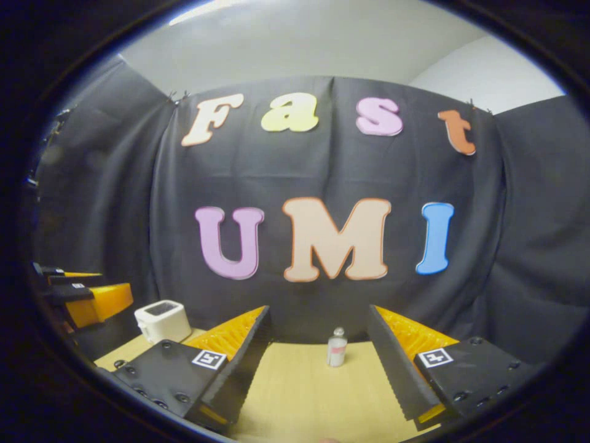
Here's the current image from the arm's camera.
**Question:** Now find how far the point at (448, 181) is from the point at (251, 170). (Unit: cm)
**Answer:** 76.8 centimetres

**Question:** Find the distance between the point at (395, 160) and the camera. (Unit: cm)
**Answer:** 63.0 centimetres

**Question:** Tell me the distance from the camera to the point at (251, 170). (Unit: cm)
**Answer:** 69.9 centimetres

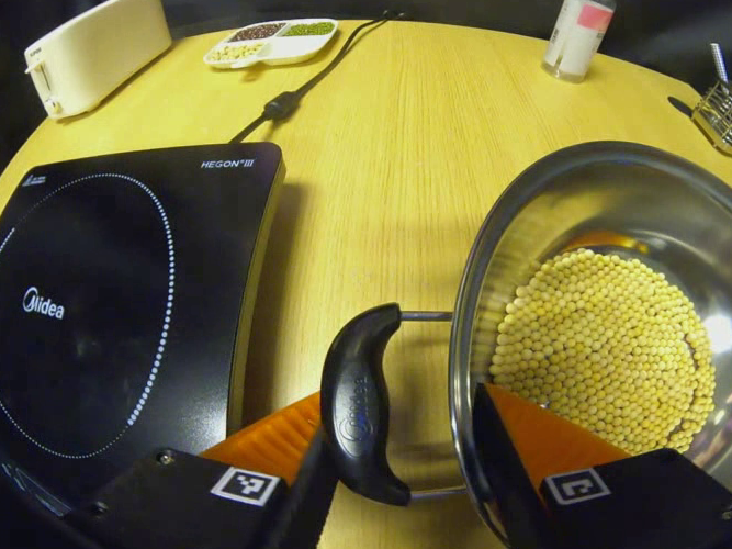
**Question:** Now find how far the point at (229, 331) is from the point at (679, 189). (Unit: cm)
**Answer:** 25.3 centimetres

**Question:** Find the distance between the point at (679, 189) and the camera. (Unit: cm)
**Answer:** 13.9 centimetres

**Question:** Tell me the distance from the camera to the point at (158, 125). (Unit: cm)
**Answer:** 28.5 centimetres

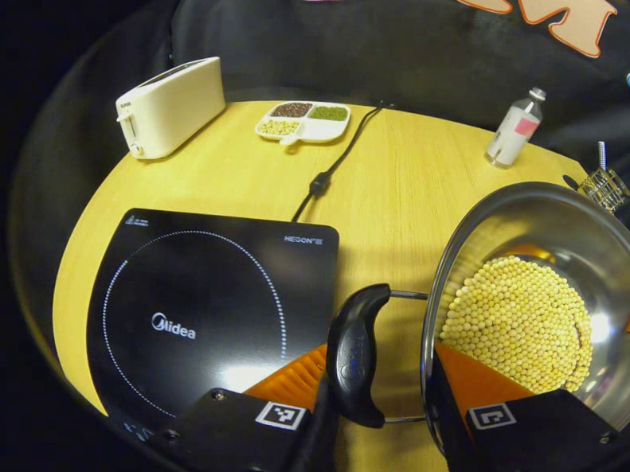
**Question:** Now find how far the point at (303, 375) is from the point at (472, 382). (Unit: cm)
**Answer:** 7.5 centimetres

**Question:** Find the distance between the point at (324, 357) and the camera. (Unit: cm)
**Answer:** 11.7 centimetres

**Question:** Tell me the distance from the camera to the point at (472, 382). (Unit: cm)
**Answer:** 7.4 centimetres

